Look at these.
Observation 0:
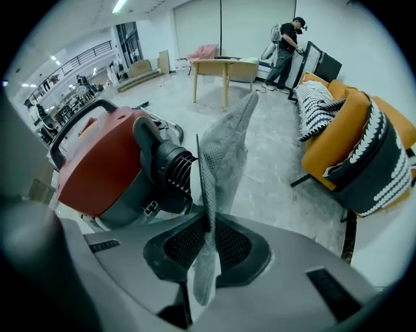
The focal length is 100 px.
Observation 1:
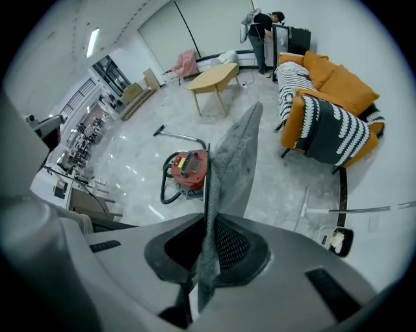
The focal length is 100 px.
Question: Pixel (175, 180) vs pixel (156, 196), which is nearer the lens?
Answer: Pixel (175, 180)

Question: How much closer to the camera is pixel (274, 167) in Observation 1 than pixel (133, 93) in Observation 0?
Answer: 974 mm

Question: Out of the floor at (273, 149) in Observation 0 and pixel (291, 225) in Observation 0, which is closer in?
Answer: Pixel (291, 225) in Observation 0

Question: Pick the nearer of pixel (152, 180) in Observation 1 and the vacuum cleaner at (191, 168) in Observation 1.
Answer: The vacuum cleaner at (191, 168) in Observation 1

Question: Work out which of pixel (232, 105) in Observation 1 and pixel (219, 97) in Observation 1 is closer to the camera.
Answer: Pixel (219, 97) in Observation 1

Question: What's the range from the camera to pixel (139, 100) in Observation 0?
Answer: 1319 mm

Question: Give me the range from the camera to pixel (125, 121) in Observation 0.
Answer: 90 mm

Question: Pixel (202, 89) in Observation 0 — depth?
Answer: 1307 mm

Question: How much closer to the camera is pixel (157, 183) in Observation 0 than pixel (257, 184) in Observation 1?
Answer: 642 mm

